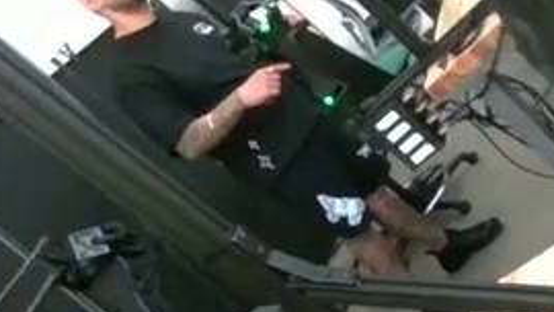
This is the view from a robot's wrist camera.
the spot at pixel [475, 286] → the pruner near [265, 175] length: not found
the person near [218, 99] → the spot at pixel [421, 286] length: 171 cm
